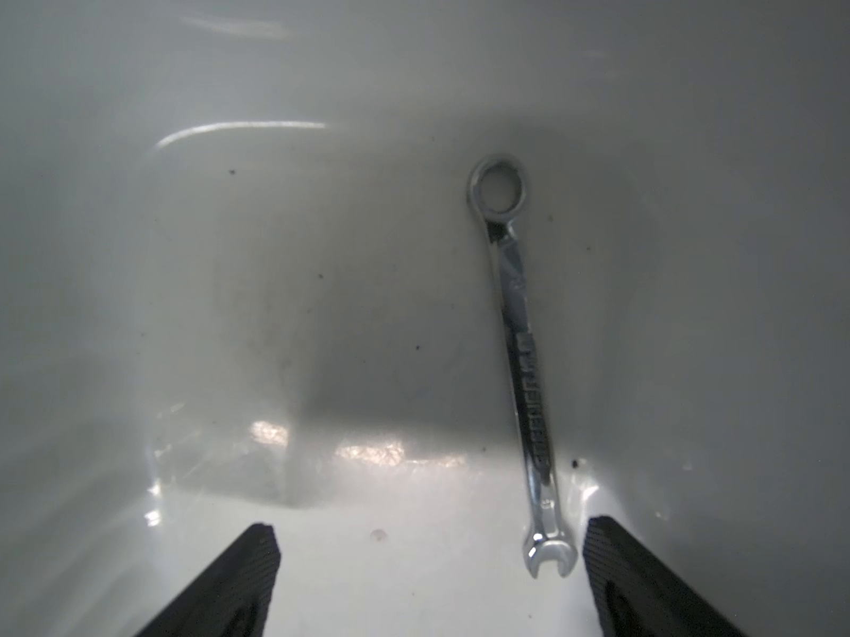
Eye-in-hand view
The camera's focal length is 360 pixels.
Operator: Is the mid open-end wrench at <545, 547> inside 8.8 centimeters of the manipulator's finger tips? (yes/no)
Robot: yes
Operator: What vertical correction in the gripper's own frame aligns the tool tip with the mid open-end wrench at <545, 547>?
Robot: down by 2.7 centimeters
